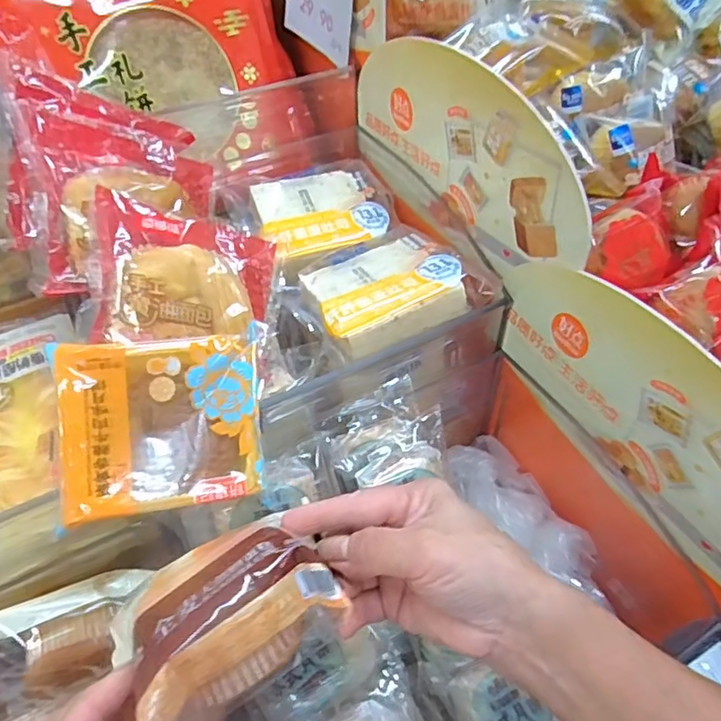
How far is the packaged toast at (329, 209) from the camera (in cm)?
52.5
